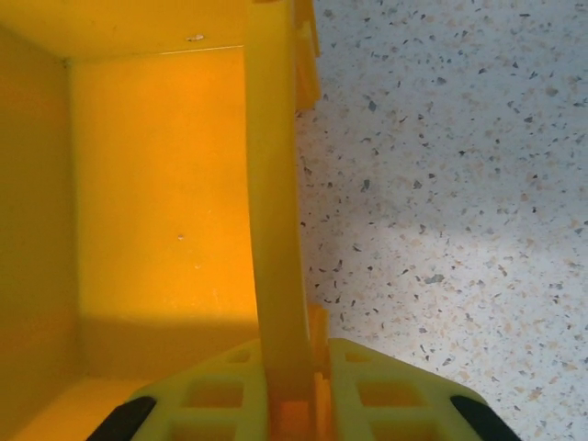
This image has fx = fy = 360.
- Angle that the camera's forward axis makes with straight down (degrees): 8 deg
